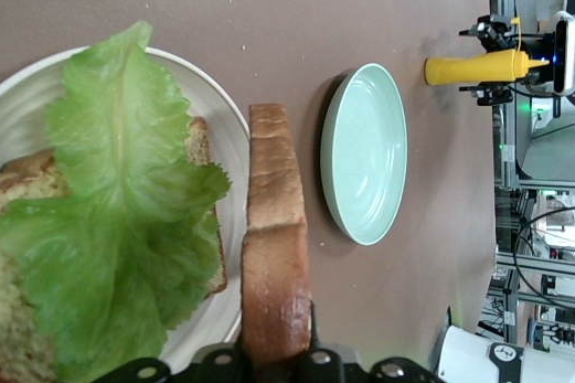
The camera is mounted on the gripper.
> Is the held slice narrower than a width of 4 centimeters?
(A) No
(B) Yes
B
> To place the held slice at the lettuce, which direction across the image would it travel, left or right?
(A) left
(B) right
A
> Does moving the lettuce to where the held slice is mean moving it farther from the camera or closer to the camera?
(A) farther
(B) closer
B
